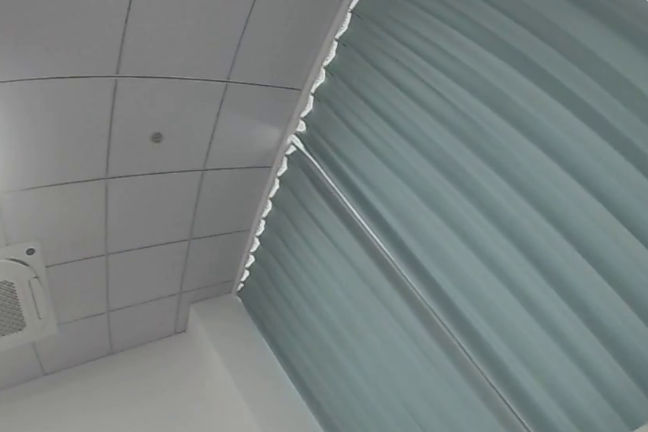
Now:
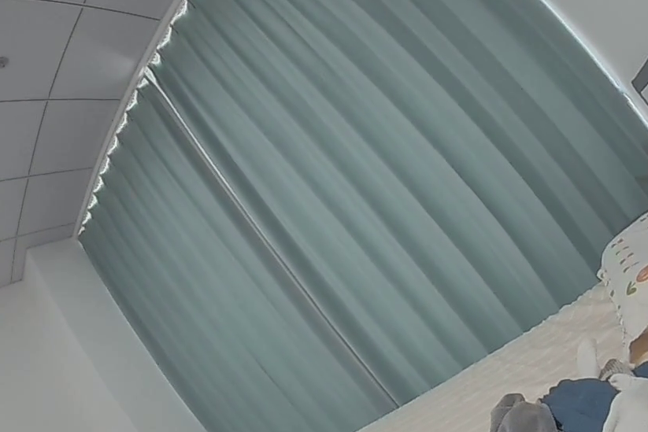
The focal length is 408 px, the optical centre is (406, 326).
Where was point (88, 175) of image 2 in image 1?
[245, 236]
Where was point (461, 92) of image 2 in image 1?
[612, 132]
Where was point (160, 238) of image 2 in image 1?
[315, 294]
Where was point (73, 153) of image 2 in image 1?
[230, 217]
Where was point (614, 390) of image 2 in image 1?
out of view
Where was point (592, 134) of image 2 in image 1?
out of view
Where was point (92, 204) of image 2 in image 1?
[250, 262]
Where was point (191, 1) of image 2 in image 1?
[328, 69]
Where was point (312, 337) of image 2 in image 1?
[468, 392]
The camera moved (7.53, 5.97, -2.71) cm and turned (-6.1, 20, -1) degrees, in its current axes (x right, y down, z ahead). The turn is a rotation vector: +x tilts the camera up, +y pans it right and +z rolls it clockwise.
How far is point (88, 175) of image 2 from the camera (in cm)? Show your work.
Match in image 1: (245, 236)
Lens distortion: too large to triangulate
Depth by eye ≈ 242.7 cm
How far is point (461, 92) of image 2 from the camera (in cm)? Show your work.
Match in image 1: (612, 132)
Lens distortion: too large to triangulate
Depth by eye ≈ 153.1 cm
